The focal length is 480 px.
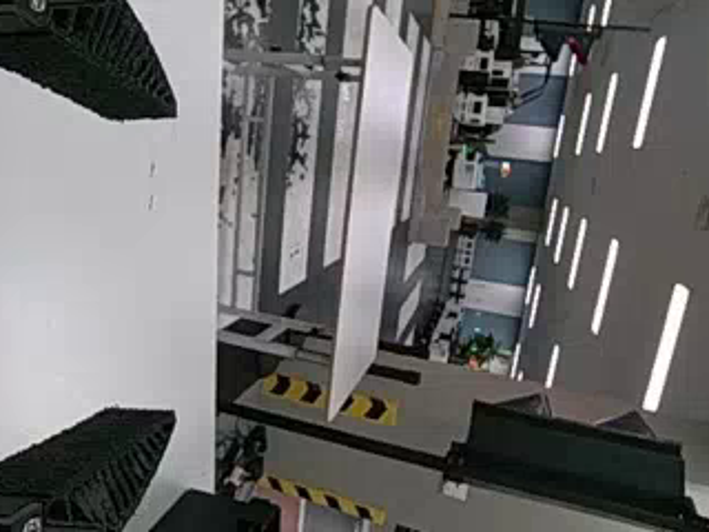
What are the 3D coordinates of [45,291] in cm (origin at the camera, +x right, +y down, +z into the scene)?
(-28.0, 2.3, 43.4)

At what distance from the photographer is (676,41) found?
15.978ft

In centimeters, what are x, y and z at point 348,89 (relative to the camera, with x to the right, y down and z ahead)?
(-3.9, -122.7, 333.4)

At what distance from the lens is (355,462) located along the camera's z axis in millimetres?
2682

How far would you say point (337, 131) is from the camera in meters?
3.256

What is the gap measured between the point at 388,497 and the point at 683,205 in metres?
3.487

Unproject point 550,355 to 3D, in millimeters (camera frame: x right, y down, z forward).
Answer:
(3237, 1484, 7909)

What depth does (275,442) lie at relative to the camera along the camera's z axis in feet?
9.353

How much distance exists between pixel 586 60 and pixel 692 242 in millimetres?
2964

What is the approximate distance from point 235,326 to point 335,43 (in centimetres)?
184.2

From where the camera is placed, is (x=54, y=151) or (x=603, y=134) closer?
(x=54, y=151)

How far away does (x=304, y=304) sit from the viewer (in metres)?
3.247

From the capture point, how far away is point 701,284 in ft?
11.620

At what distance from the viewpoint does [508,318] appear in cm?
1095.2

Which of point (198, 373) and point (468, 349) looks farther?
point (468, 349)

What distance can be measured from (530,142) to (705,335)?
7.711 metres

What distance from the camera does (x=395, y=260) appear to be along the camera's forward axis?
6.095 m

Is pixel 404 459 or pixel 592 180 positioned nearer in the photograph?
pixel 404 459

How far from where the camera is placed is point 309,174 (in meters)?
2.903

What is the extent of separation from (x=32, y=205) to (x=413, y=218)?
21.557 feet

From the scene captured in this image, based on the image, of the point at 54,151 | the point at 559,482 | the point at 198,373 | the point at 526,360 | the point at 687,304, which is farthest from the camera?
the point at 526,360

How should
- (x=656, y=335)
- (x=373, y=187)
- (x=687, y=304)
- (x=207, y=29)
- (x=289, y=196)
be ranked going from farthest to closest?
1. (x=656, y=335)
2. (x=687, y=304)
3. (x=289, y=196)
4. (x=373, y=187)
5. (x=207, y=29)

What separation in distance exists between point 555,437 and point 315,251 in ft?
6.441
